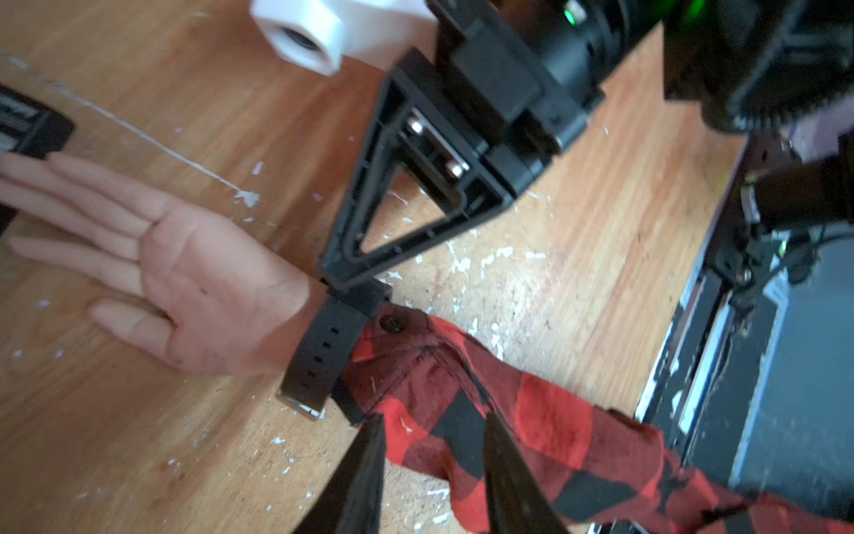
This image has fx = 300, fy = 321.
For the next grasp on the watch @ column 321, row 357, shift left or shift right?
Looks like left.
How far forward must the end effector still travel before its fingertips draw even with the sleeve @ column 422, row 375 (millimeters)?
41 mm from the fingertips.
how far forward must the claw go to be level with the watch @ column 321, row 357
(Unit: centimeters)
Approx. 4.0 cm.
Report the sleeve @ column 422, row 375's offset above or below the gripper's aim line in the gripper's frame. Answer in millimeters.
It's 22 mm down in the gripper's frame.
